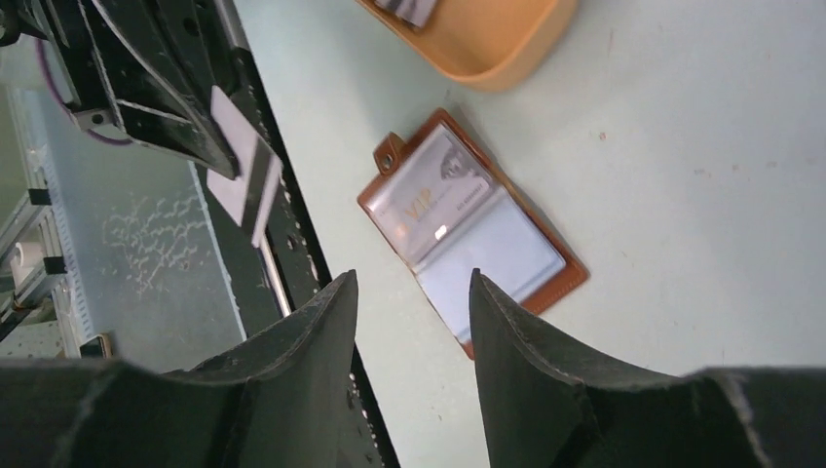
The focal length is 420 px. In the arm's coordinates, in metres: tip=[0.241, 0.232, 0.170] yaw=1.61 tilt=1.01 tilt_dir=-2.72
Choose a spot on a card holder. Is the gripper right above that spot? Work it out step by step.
Card holder: at (457, 221)
Going straight down, the gripper lands at: (526, 262)
Offset right in the picture ~ -0.050 m
Offset up in the picture ~ 0.027 m
Picture right, in the arm's axes = (cos(yaw), sin(yaw)) = (cos(1.61), sin(1.61)) = (-0.039, 0.999)
Picture up, in the arm's axes = (-sin(yaw), cos(yaw)) = (-0.999, -0.039)
Move = offset right * picture right + offset up * picture up = -0.050 * (-0.039, 0.999) + 0.027 * (-0.999, -0.039) = (-0.025, -0.051) m
New position = tip + move = (0.241, 0.232) + (-0.025, -0.051) = (0.216, 0.181) m
Length of the move = sqrt((-0.025)**2 + (-0.051)**2) = 0.057 m
Lined up (within 0.02 m)? 0.057 >= 0.02, so no
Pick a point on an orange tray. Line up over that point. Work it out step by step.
Orange tray: at (486, 39)
Going straight down, the gripper lands at: (526, 262)
Offset right in the picture ~ -0.027 m
Offset up in the picture ~ 0.154 m
Picture right, in the arm's axes = (cos(yaw), sin(yaw)) = (cos(1.61), sin(1.61)) = (-0.039, 0.999)
Picture up, in the arm's axes = (-sin(yaw), cos(yaw)) = (-0.999, -0.039)
Move = offset right * picture right + offset up * picture up = -0.027 * (-0.039, 0.999) + 0.154 * (-0.999, -0.039) = (-0.153, -0.033) m
New position = tip + move = (0.241, 0.232) + (-0.153, -0.033) = (0.088, 0.199) m
Length of the move = sqrt((-0.153)**2 + (-0.033)**2) = 0.157 m
Already lined up (within 0.02 m)? 0.157 >= 0.02, so no
